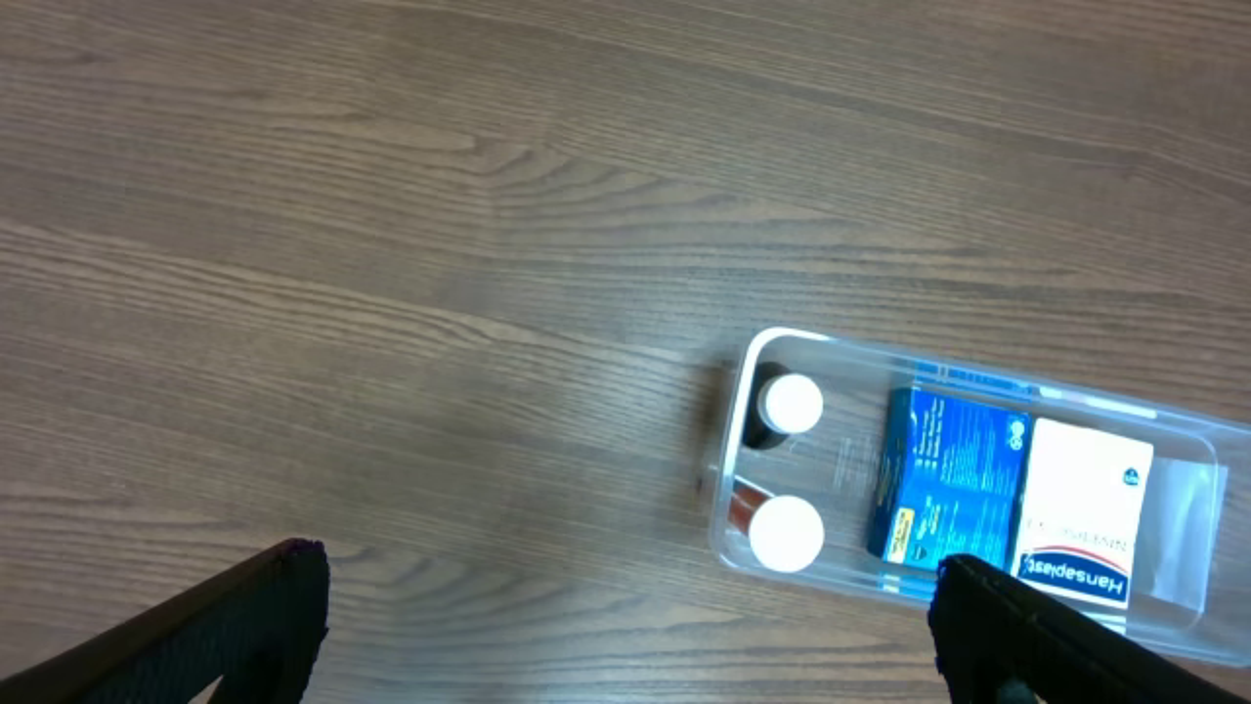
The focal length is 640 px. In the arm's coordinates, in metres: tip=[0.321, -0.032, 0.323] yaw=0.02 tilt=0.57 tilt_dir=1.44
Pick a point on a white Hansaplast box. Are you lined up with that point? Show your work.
White Hansaplast box: pixel (1083, 491)
Going straight down, the gripper lands at: (579, 455)
Gap right in the image ≈ 0.321 m
Gap up in the image ≈ -0.020 m
Image right, in the arm's axes = (cos(yaw), sin(yaw)) = (cos(0.02), sin(0.02)) = (1.000, 0.020)
Image up, in the arm's axes = (-sin(yaw), cos(yaw)) = (-0.020, 1.000)
Move = gap right * image right + gap up * image up = 0.321 * (1.000, 0.020) + (-0.020) * (-0.020, 1.000) = (0.321, -0.014) m
Target = tip + move = (0.321, -0.032) + (0.321, -0.014) = (0.642, -0.046) m
Length of the move = sqrt(0.321^2 + (-0.014)^2) = 0.321 m
Lined up (within 0.02 m)? 0.321 >= 0.02, so no
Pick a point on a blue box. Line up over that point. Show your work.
Blue box: pixel (958, 440)
Going straight down, the gripper lands at: (579, 455)
Gap right in the image ≈ 0.242 m
Gap up in the image ≈ 0.011 m
Image right, in the arm's axes = (cos(yaw), sin(yaw)) = (cos(0.02), sin(0.02)) = (1.000, 0.020)
Image up, in the arm's axes = (-sin(yaw), cos(yaw)) = (-0.020, 1.000)
Move = gap right * image right + gap up * image up = 0.242 * (1.000, 0.020) + 0.011 * (-0.020, 1.000) = (0.242, 0.016) m
Target = tip + move = (0.321, -0.032) + (0.242, 0.016) = (0.563, -0.016) m
Length of the move = sqrt(0.242^2 + 0.016^2) = 0.243 m
Lined up to begin with (within 0.02 m)? 0.243 >= 0.02, so no
